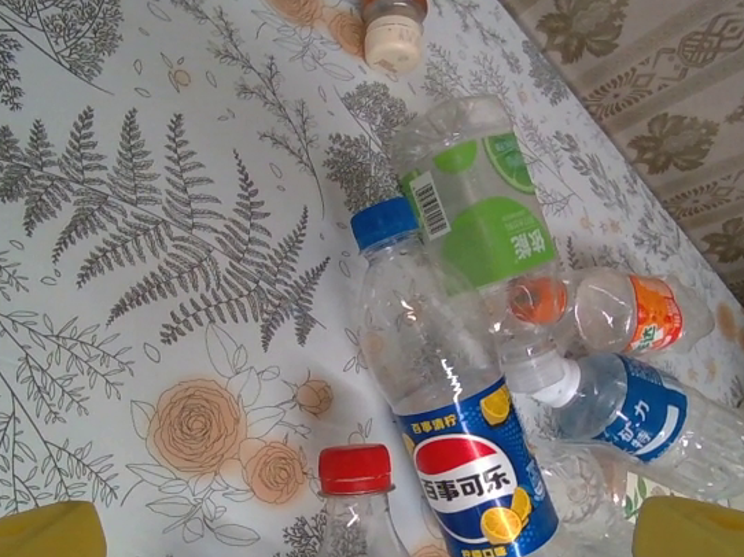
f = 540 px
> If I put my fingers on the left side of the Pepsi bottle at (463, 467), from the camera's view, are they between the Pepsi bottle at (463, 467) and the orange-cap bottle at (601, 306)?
no
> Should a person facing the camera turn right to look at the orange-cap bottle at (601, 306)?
no
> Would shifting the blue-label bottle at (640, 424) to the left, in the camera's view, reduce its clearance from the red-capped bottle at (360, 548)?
yes
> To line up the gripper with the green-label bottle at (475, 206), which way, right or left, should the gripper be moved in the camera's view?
right
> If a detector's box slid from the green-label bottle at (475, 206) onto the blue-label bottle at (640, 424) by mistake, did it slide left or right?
right
